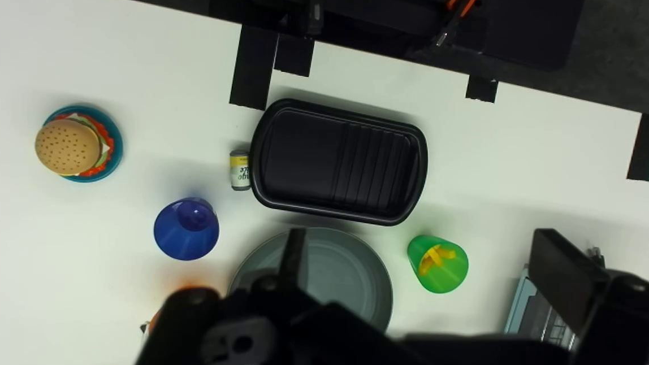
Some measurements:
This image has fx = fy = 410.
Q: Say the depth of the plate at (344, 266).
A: I'd say 0.644m.
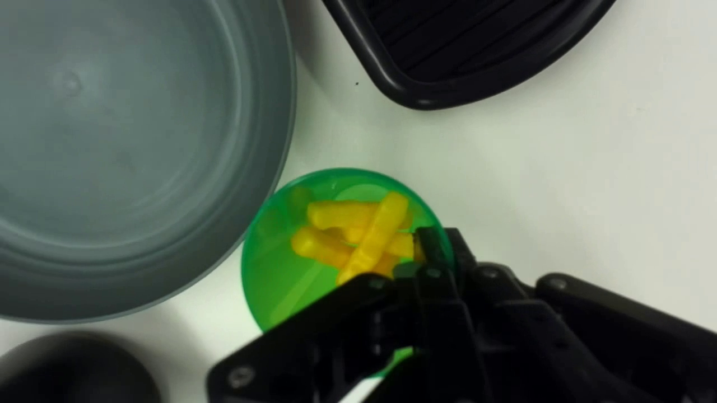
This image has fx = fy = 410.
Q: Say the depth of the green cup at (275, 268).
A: I'd say 0.180m.
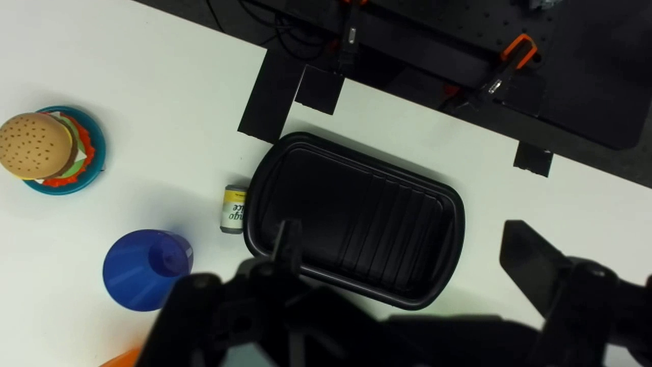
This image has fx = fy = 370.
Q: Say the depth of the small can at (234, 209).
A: I'd say 0.429m.
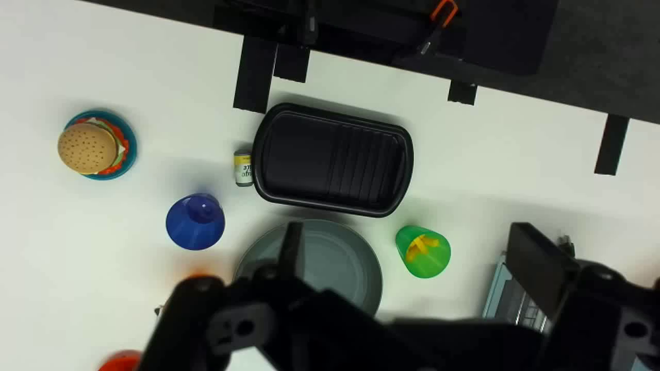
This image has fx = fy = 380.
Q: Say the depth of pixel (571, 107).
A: I'd say 0.673m.
